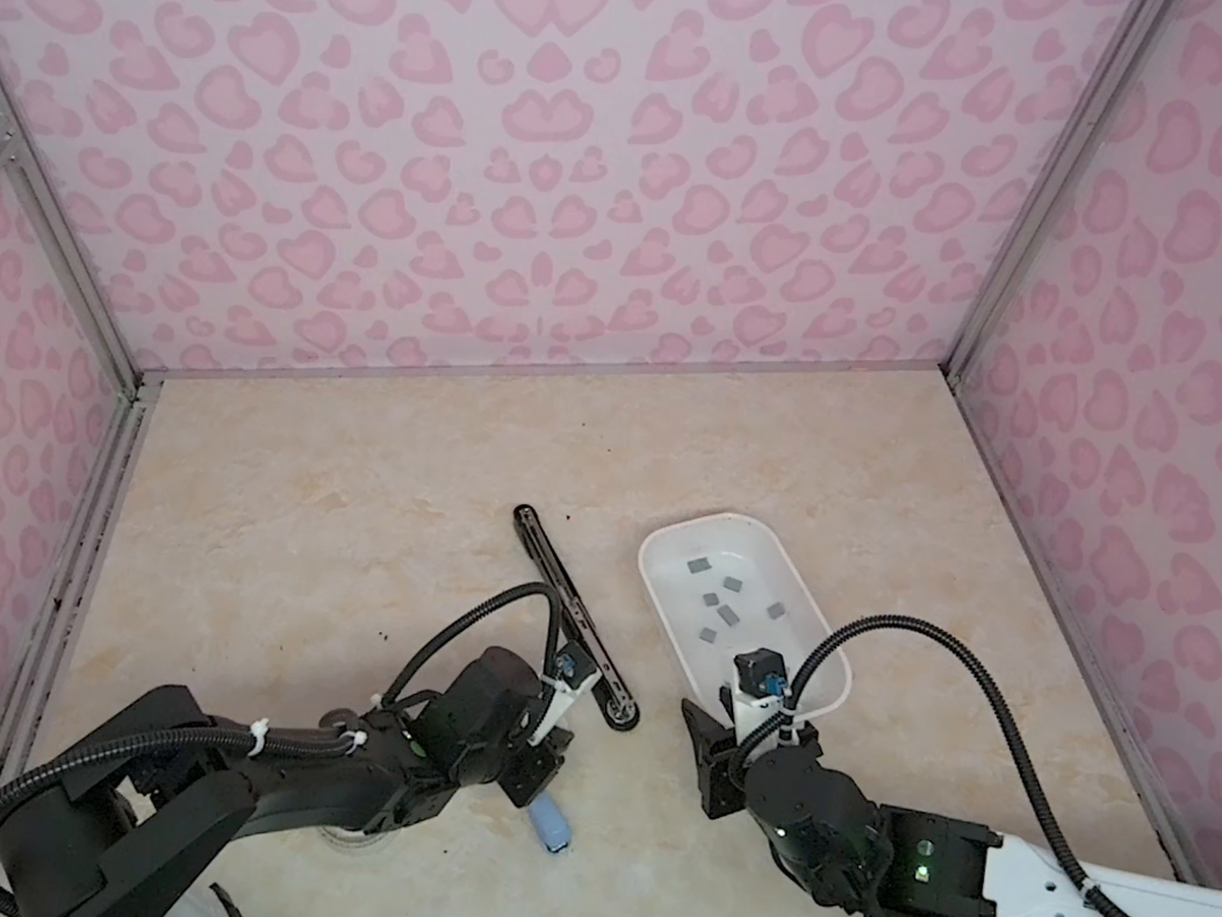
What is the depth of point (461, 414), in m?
1.190
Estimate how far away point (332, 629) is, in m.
0.992
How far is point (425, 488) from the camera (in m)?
1.110
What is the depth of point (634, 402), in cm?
119.7
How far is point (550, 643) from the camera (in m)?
0.754
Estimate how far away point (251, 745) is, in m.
0.520
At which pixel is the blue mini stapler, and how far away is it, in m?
(553, 828), 0.813 m
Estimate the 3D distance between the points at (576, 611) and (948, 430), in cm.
59.7
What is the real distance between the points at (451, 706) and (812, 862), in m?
0.283
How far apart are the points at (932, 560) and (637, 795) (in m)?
0.465
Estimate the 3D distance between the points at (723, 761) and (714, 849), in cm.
19.5
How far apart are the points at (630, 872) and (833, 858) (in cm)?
26.5
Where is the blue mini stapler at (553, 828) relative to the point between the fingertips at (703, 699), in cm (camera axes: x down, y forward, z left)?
12.3, 0.9, 13.8
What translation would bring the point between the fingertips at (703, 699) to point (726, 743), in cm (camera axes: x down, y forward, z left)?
1.2, -8.5, 0.1
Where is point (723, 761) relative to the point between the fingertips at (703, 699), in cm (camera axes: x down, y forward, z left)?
1.9, -10.7, 0.9
